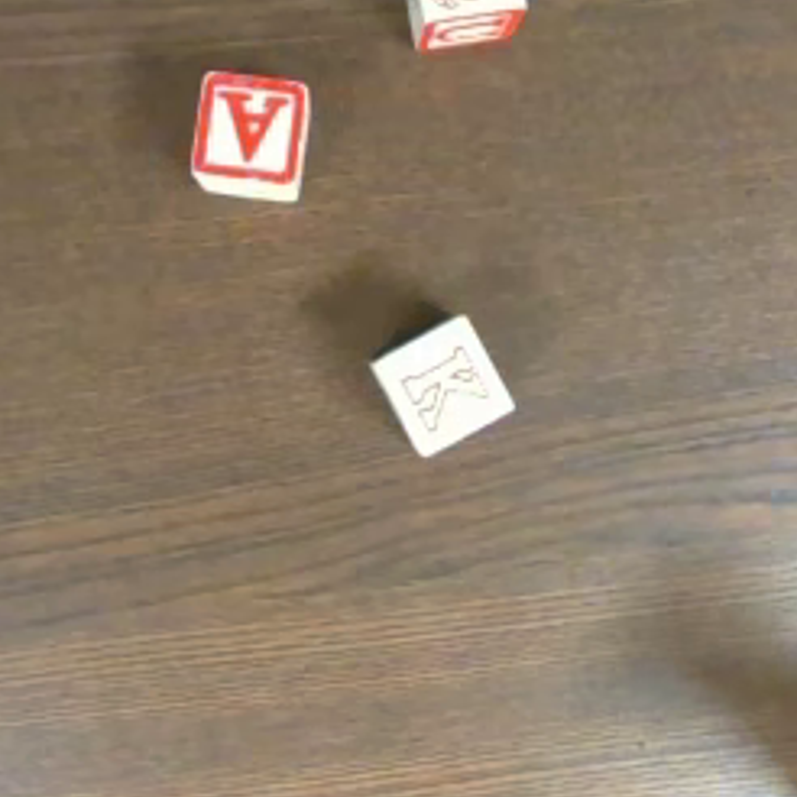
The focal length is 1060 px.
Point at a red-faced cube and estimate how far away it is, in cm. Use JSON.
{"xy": [251, 111], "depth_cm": 29.7}
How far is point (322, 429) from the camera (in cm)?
32.3
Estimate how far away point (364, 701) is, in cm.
31.9
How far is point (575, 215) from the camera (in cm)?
33.0
